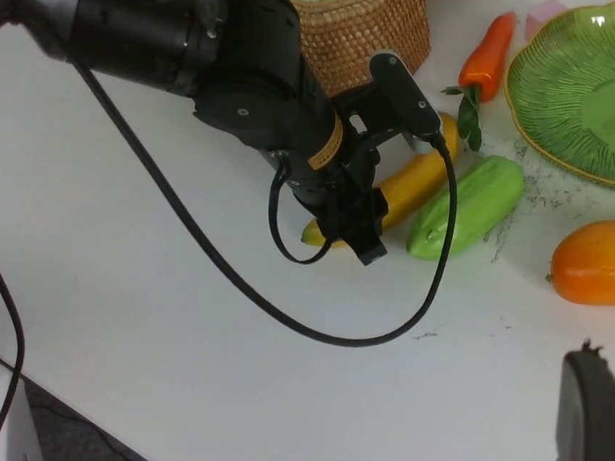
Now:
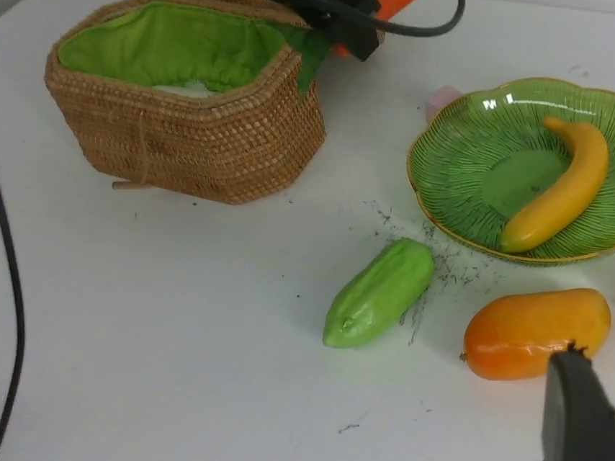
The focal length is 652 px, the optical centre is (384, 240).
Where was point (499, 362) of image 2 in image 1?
[588, 287]
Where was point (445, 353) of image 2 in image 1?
[529, 273]
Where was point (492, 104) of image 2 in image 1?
[600, 21]
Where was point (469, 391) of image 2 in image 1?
[551, 313]
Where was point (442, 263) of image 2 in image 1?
[532, 184]
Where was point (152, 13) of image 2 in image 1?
out of view
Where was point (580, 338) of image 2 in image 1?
out of view
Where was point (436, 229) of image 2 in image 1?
[529, 149]
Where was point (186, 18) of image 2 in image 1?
out of view
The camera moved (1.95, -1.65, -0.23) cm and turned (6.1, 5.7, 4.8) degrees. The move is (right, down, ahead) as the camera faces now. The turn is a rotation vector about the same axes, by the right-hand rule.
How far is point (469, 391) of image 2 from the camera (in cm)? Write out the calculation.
In image 1: (551, 313)
Lens distortion: small
Corrected for the turn = (551, 313) rotated by (-6.1, -5.7, -4.8) degrees = (494, 370)
Parallax in x = 494 − 469 = 25 px
Pixels from centre = 494 − 384 = 110 px
Depth = (focal length × move right − pixels from centre × move ahead) / parallax = (652 × 1.95 − 110 × (-0.23)) / 25 = (1271.4 − (-25.3)) / 25 = 1296.7 / 25 = 51.9 cm
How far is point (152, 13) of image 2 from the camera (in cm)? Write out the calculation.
In image 1: out of view, so can't triangulate
Depth ≈ 71.7 cm
